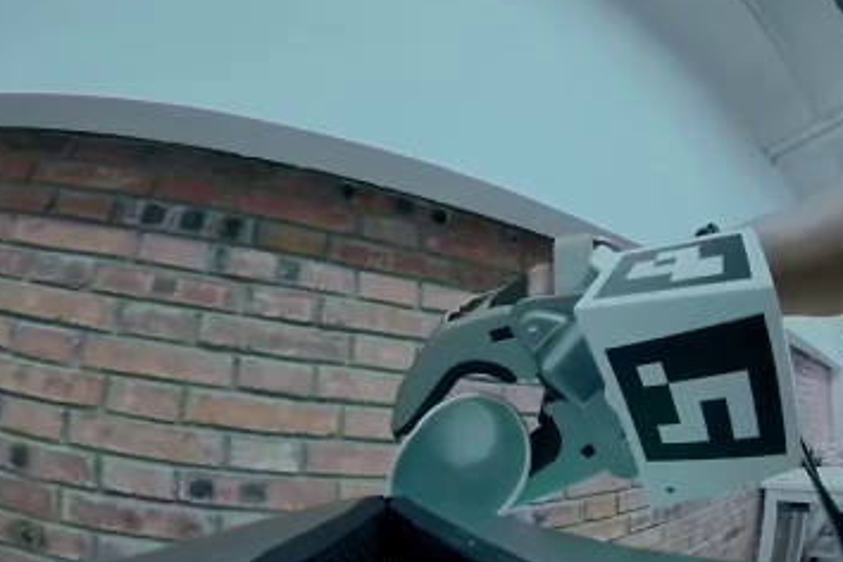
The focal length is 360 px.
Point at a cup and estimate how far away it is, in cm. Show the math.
Position in the image: (458, 453)
Opposite edges: (396, 457), (527, 457)
Apparent size = 527 - 396 = 131 px
Actual size: about 6.8 cm
Depth = focal length * actual size / apparent size = 360 * 6.8 / 131 = 18.7 cm
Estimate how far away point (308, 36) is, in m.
0.512
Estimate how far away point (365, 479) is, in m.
0.547
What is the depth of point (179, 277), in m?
0.514
